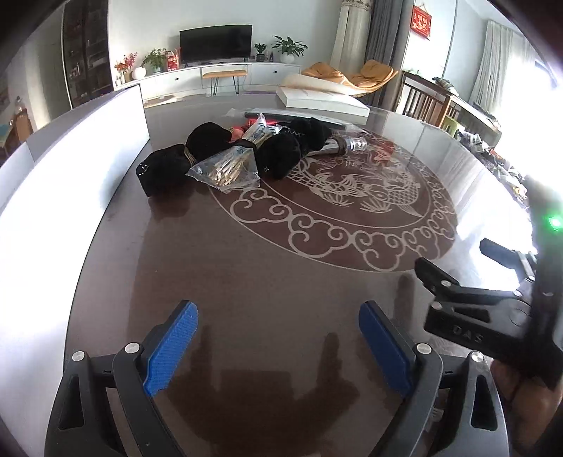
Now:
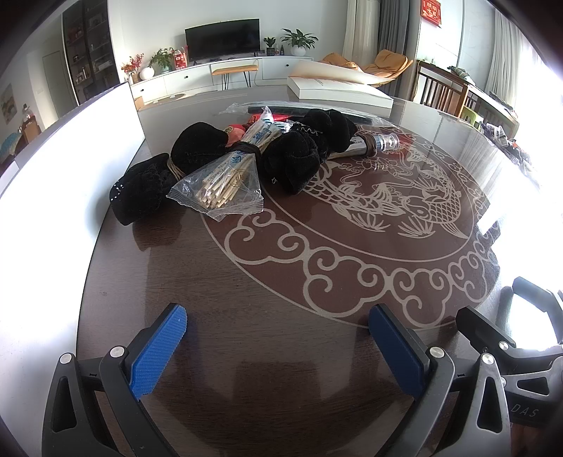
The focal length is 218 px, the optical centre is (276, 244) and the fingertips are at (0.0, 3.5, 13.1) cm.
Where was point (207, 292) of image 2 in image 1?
[218, 240]
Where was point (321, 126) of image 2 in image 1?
[303, 130]
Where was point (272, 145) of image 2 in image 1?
[265, 143]
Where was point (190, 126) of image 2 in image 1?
[201, 125]
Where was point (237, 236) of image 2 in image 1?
[239, 205]
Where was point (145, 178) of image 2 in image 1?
[170, 160]
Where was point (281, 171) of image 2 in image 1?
[272, 162]
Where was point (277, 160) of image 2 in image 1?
[268, 154]
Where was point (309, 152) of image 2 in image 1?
[293, 148]
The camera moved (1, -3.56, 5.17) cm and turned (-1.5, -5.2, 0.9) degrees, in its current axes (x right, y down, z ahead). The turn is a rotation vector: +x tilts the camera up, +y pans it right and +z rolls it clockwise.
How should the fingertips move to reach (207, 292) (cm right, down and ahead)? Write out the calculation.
Same point in image 1: (218, 240)
Lens distortion: small
Without the rotation = (218, 240) rotated by (1.5, 5.2, -0.9) degrees = (239, 235)
Disparity in y = 235 - 292 = -57 px
Pixels from centre = 235 - 244 = -9 px
Depth = (focal length · move down - pixels from centre · move ahead) / disparity = (218 · (-3.56) - (-9) · 5.17) / (-57) = (-776.08 - (-46.53)) / (-57) = -729.55 / (-57) = 12.8 cm
Right of the camera ≈ -4.3 cm
Down from the camera ≈ 3.0 cm
From the fingertips = (right, down, depth) - fingertips = (-4.3, 3.0, 12.8) - (0.0, 3.5, 13.1) = (-4.3, -0.5, -0.3) cm
If I closed now, would that point be between the fingertips? maybe
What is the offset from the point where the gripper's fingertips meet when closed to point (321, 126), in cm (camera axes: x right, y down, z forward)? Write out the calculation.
Same point in image 1: (303, 130)
Lens distortion: too large to triangulate
Depth ≈ 16.3 cm
Right of the camera ≈ 3.9 cm
Down from the camera ≈ -10.1 cm
From the fingertips = (right, down, depth) - fingertips = (3.9, -10.1, 16.3) - (0.0, 3.5, 13.1) = (3.9, -13.6, 3.2) cm
If I closed now, would that point be between the fingertips? no
